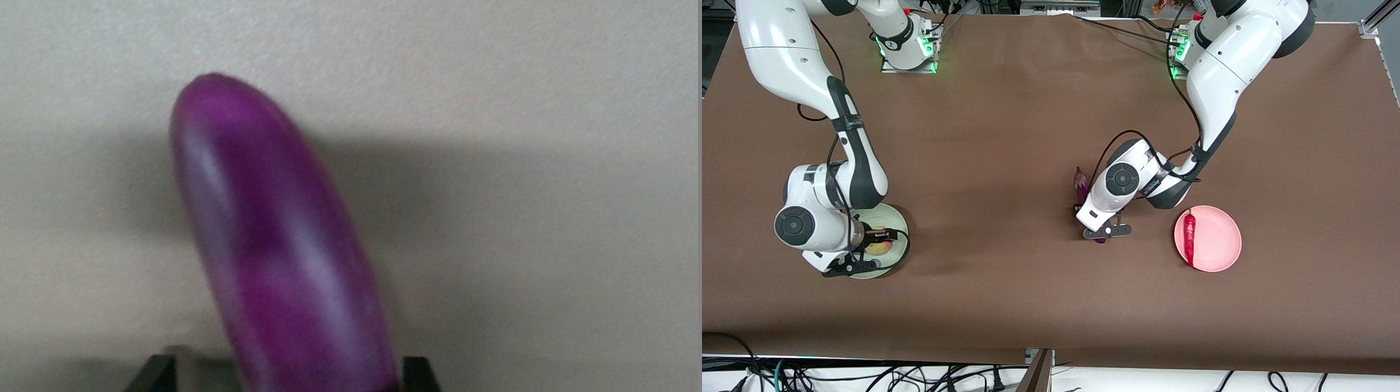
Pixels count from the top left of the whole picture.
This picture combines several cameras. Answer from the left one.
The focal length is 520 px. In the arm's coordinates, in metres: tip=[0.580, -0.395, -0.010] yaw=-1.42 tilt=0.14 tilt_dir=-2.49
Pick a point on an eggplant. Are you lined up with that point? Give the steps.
Eggplant: at (286, 298)
Where the gripper would land: (289, 378)
Gap right in the picture: about 0.001 m
Gap up in the picture: about 0.043 m
Picture right, in the arm's axes = (cos(yaw), sin(yaw)) = (cos(-1.42), sin(-1.42)) = (0.150, -0.989)
Picture up, in the arm's axes = (-sin(yaw), cos(yaw)) = (0.989, 0.150)
Move = gap right * picture right + gap up * picture up = 0.001 * (0.150, -0.989) + 0.043 * (0.989, 0.150) = (0.043, 0.005) m
Goal = tip + move = (0.580, -0.395) + (0.043, 0.005) = (0.623, -0.390) m
Distance to move = sqrt(0.043^2 + 0.005^2) = 0.043 m
Lined up (within 0.02 m)? 0.043 >= 0.02, so no
